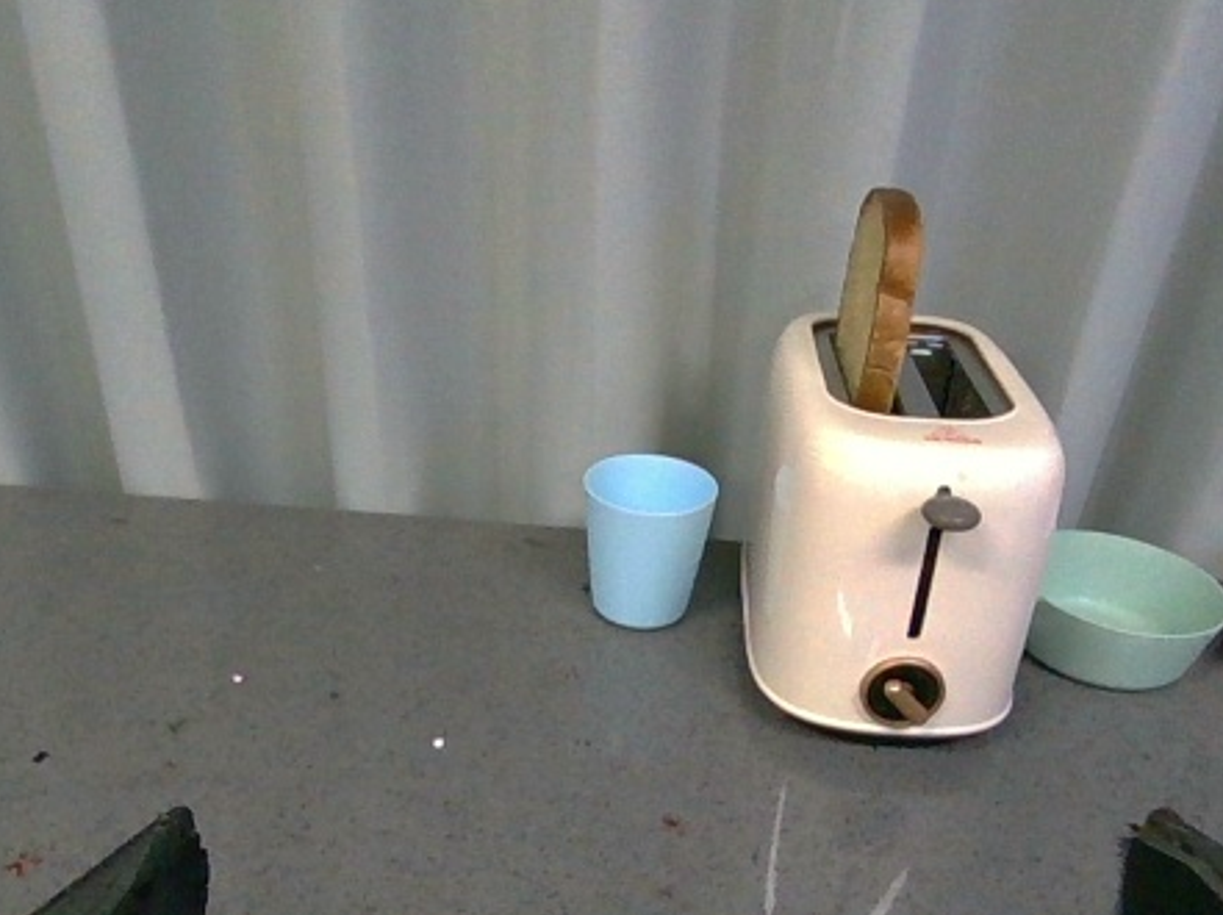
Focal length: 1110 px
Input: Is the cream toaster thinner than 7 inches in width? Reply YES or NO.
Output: YES
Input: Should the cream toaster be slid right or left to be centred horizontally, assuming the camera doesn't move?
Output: left
